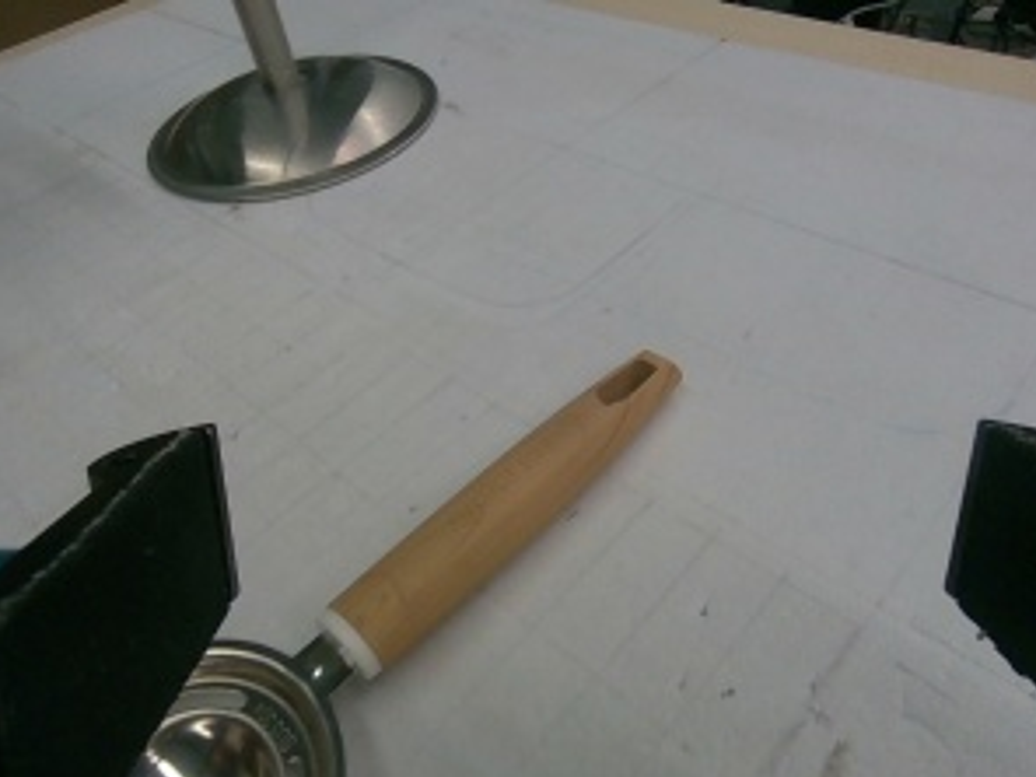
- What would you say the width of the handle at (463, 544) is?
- 20 mm.
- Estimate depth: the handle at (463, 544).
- 181 mm.
